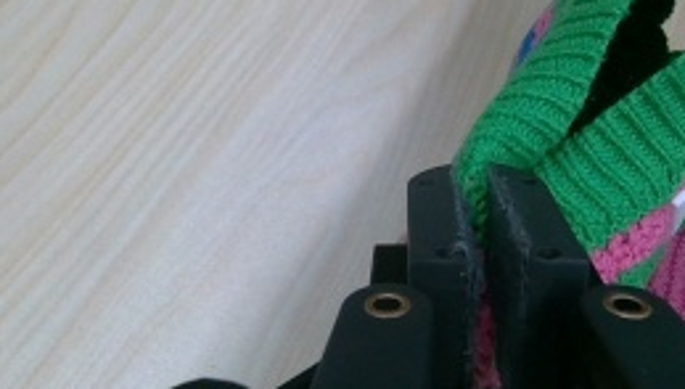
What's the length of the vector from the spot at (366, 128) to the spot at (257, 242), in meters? Roughly 0.062m.
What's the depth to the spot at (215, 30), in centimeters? Roughly 25.4cm.
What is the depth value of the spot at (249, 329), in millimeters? Roughly 201mm.
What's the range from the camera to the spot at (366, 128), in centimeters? Roughly 23.2cm.
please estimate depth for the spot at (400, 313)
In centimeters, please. Roughly 7.0cm.
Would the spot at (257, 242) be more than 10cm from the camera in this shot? Yes.
